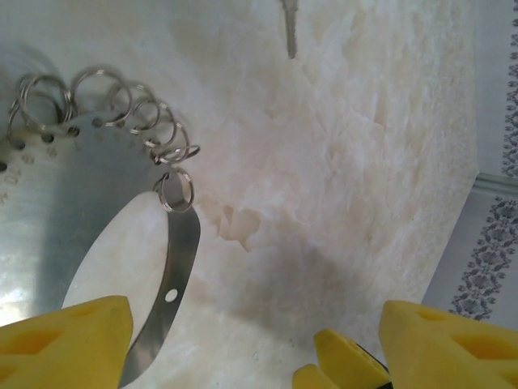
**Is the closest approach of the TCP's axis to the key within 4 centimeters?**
No.

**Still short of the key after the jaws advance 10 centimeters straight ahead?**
Yes.

